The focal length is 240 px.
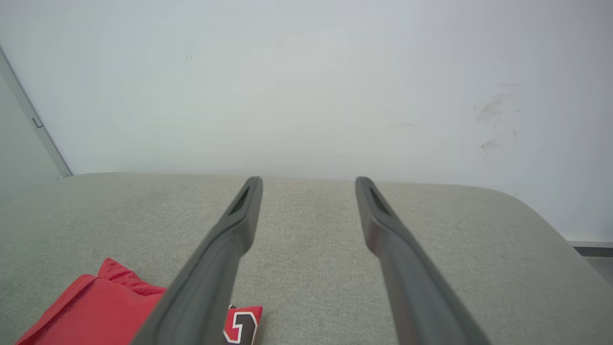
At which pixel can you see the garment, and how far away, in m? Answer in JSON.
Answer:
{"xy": [91, 312], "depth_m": 0.213}

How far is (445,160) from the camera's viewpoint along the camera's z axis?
619mm

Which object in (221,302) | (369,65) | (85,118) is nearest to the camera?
(221,302)

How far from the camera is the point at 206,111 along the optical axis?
0.660m

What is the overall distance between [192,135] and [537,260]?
79.7 cm

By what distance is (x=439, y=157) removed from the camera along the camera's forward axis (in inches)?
24.31

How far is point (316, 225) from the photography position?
36.0cm

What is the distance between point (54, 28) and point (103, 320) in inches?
33.86

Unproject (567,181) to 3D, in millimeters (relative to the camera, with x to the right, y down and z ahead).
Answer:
(692, 31, 589)

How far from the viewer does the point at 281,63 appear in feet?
1.865

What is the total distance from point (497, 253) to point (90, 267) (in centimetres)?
55.2

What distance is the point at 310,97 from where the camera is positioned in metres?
0.596

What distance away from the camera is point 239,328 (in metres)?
0.209

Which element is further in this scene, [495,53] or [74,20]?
[74,20]

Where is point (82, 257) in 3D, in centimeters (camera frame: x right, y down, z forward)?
(-32.4, 12.6, 32.6)

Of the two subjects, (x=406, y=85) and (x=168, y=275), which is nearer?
(x=168, y=275)

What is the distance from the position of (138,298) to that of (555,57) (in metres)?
0.830

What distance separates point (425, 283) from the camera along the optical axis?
6.1cm
